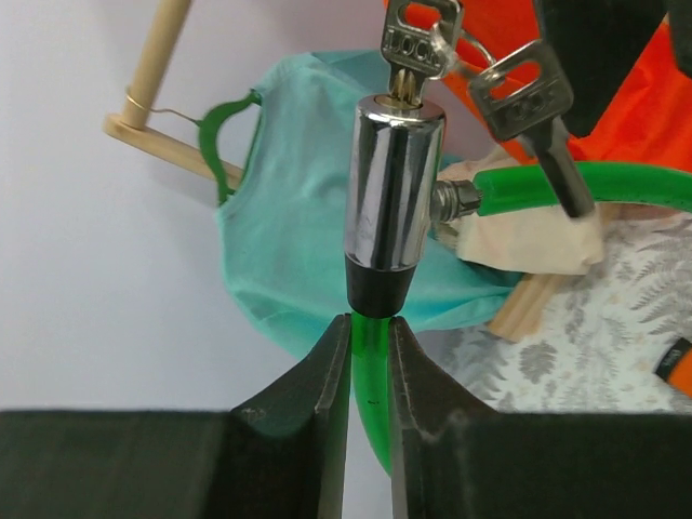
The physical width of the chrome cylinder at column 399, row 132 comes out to 1.9 cm.
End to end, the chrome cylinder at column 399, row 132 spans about 4.0 cm.
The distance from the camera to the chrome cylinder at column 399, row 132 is 9.9 cm.
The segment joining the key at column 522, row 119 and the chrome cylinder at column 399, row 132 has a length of 2.7 cm.
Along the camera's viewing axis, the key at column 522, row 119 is 10.0 cm out.
